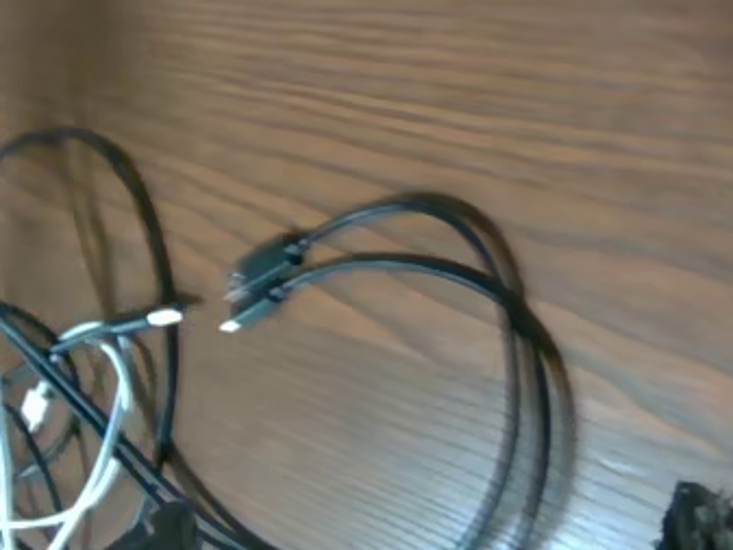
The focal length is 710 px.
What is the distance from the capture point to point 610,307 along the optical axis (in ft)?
0.723

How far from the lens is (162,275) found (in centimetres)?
33.8

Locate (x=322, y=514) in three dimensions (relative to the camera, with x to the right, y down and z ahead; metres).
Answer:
(-0.017, 0.094, 0.275)

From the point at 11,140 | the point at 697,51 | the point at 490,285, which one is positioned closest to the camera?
the point at 697,51

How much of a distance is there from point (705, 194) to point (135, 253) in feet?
0.842

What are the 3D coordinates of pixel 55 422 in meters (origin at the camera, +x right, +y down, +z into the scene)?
(-0.161, 0.077, 0.375)

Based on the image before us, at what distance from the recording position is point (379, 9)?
0.926 feet

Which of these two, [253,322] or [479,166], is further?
[253,322]

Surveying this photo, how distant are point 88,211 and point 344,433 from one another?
19.2 centimetres

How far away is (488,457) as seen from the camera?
0.784 ft

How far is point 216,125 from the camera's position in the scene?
0.327m

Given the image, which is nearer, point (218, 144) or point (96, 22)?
point (218, 144)

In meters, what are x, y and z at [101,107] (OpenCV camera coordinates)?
(-0.135, -0.085, 0.374)

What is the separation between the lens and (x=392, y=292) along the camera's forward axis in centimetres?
26.6

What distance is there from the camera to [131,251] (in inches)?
13.85

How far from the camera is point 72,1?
1.300 feet

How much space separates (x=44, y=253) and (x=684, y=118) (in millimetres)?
326

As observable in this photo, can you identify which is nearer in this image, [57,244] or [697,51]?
[697,51]

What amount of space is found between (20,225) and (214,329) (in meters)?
0.162

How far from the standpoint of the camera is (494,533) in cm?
23.5

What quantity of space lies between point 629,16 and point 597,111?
32 mm

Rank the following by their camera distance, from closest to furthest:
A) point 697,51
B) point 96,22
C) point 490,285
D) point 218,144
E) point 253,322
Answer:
point 697,51 → point 490,285 → point 253,322 → point 218,144 → point 96,22

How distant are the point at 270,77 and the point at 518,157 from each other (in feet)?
0.406
